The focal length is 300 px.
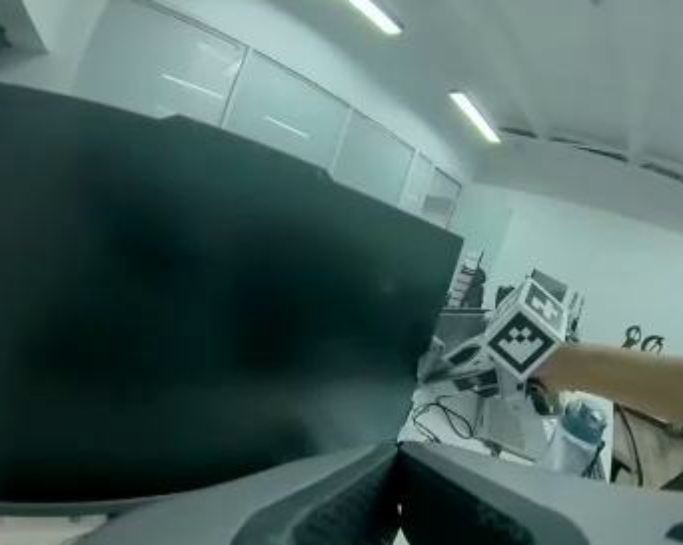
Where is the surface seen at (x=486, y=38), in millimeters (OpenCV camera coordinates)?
(1328, -2374, 2412)

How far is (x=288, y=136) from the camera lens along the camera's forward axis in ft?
9.032

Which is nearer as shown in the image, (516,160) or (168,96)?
(168,96)

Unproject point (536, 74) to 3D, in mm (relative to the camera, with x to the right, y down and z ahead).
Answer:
(2159, -2393, 2779)

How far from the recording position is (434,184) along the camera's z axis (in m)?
4.182

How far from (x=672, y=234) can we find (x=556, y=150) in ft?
6.930

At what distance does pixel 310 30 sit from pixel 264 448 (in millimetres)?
3269

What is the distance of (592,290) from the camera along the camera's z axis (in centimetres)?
331.4

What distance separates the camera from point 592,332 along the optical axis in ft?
10.625

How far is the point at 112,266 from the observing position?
0.181 metres

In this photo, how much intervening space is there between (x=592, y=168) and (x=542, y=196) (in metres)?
0.874

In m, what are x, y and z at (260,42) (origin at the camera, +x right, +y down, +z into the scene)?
(-0.740, -1.947, 2.287)

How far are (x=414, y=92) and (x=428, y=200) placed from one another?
148.9cm

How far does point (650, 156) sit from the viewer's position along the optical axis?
8.988 ft

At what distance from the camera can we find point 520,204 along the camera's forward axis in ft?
13.556

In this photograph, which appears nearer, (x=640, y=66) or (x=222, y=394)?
(x=222, y=394)

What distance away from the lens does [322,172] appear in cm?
24.4

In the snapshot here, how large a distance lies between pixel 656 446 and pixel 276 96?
556.1 cm

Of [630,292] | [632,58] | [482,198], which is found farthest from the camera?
[482,198]

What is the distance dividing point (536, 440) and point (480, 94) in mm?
4569

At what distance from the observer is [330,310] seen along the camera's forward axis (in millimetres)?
282

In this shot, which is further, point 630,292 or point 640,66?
point 630,292

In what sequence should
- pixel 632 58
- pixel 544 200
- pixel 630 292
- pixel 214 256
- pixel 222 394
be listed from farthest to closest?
pixel 544 200 → pixel 630 292 → pixel 632 58 → pixel 222 394 → pixel 214 256
